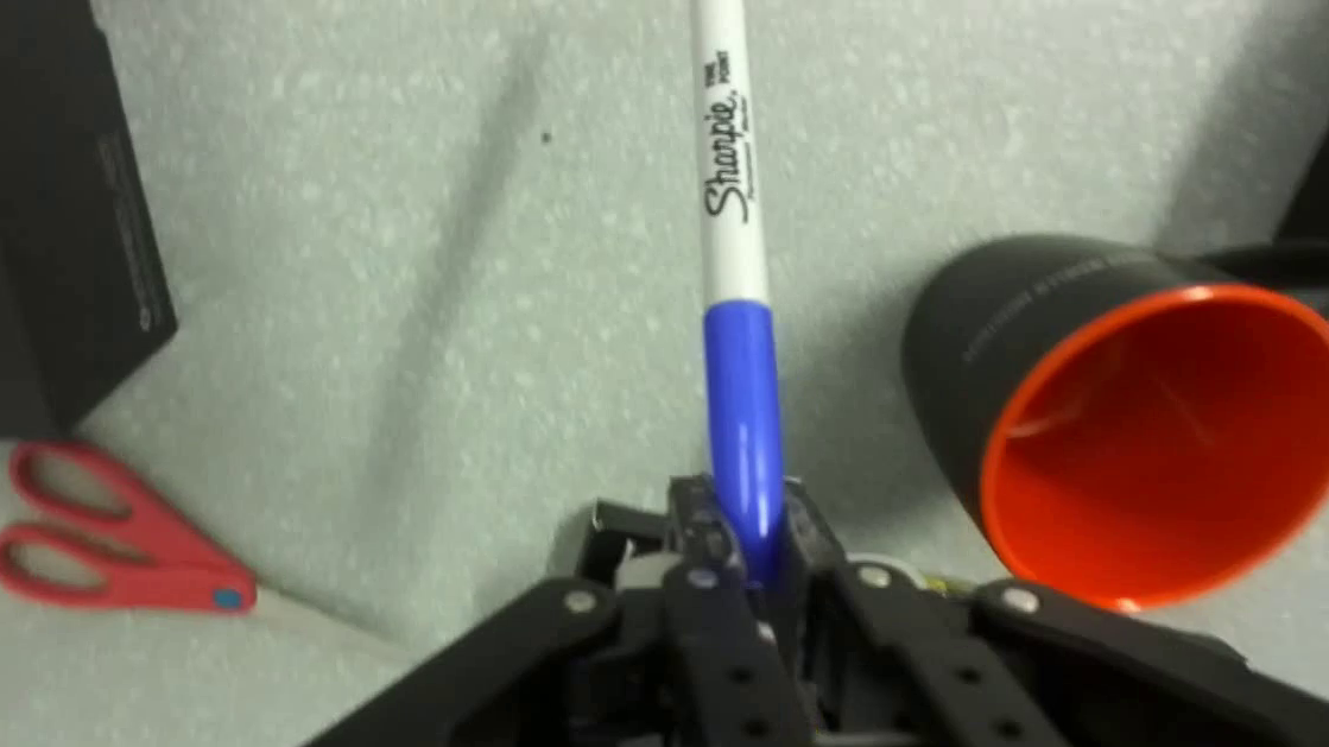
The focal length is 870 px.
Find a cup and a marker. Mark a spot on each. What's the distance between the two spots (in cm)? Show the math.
Cup: at (1115, 372), depth: about 26.2 cm
Marker: at (740, 324), depth: about 16.2 cm
Gap across the image: about 13.2 cm
Depth gap = 26.2 - 16.2 = 10.0 cm
Straight-line distance = sqrt(gap across the image^2 + depth gap^2) = sqrt(13.2^2 + 10.0^2) = 16.6 cm
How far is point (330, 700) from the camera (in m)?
0.361
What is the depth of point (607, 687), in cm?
12.0
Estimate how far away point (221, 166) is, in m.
0.266
